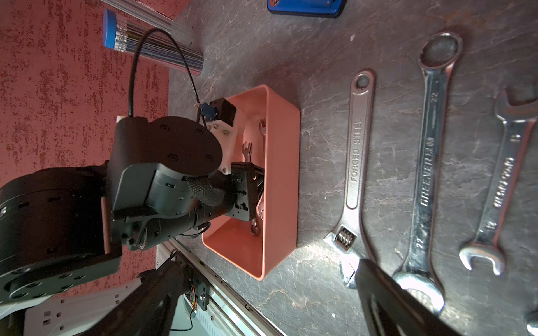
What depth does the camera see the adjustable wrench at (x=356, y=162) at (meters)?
Roughly 0.236 m.
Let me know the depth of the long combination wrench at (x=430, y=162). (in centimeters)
It's 18.9 cm away.
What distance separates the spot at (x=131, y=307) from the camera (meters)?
0.066 m.
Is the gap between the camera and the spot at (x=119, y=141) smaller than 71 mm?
No
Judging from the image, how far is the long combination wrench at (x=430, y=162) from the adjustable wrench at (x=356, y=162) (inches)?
My estimate is 2.7 in.
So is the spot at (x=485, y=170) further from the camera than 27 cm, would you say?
No
